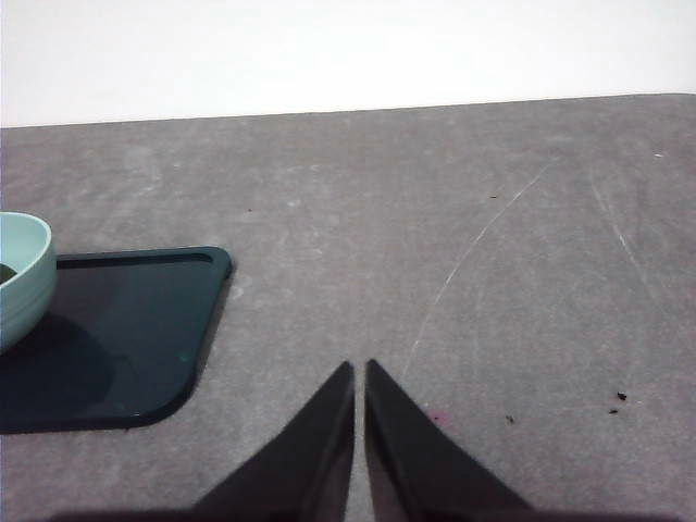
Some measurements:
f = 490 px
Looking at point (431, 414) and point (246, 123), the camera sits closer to point (431, 414).
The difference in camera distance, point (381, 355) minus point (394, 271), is -7 cm.
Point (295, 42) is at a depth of 62 cm.
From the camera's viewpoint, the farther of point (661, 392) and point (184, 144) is point (184, 144).
